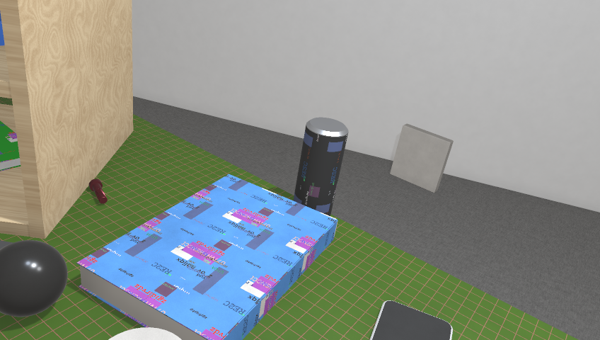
The estimated distance from the bolt at <97, 190> to the ball at <30, 278> is twenty-two centimetres.
The estimated distance from point <552, 132> to the can at <320, 163> is two hundred forty-nine centimetres.
The estimated distance from point <99, 123> to point <398, 329> is forty-six centimetres.
The estimated distance from point <181, 258> to point <292, 6> is two hundred forty-eight centimetres.
The estimated distance from point <40, 59> to point <341, 95> is two hundred forty-nine centimetres.
